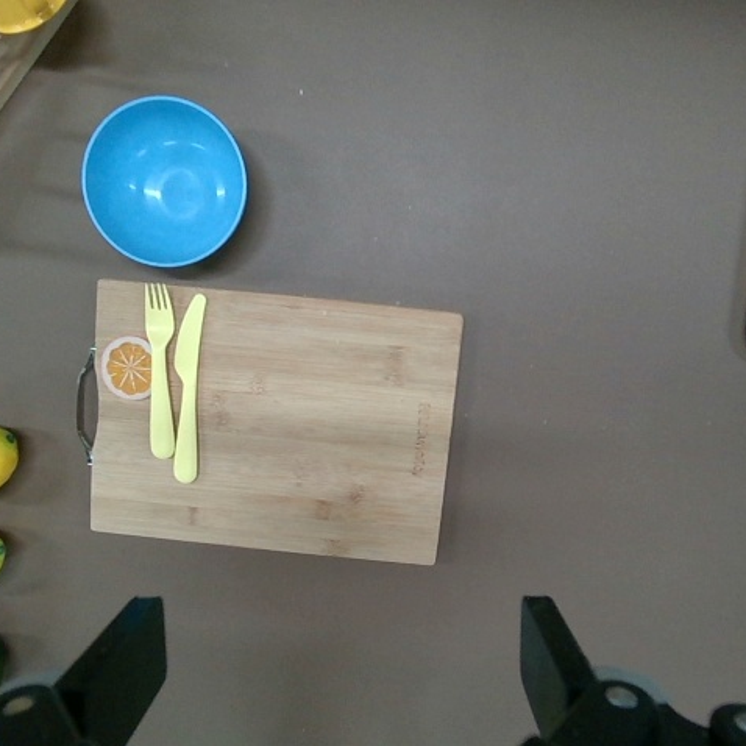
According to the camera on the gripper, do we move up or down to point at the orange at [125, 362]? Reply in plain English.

To point right at the orange at [125, 362], the image-frame shift for the gripper is up.

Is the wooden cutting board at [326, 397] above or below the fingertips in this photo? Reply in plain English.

The wooden cutting board at [326, 397] appears above the fingertips in the photo.

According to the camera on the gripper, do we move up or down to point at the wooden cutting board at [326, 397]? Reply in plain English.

To point right at the wooden cutting board, the image-frame shift for the gripper is up.

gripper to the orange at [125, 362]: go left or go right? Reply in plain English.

The side of the gripper that the orange at [125, 362] is on is the left.

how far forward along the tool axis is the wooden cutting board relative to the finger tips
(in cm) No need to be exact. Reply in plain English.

The gripper's remaining advance to be level with the wooden cutting board is 39 centimeters.

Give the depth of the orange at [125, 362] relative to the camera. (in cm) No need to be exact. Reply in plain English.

Along the camera's viewing axis, the orange at [125, 362] is 55 centimeters out.

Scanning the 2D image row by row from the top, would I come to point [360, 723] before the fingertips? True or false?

False.

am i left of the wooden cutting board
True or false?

False.

